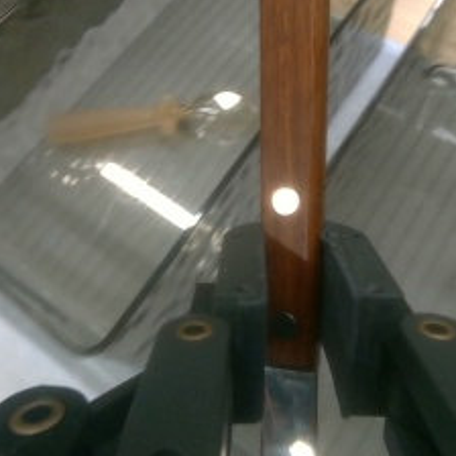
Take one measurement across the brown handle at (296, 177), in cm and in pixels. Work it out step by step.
Physical span ≈ 1.2 cm
Edges: (261, 177), (322, 177)
Apparent span = 322 - 261 = 61 px
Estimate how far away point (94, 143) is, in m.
0.277
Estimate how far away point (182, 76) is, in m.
0.295
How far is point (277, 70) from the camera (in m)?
0.079
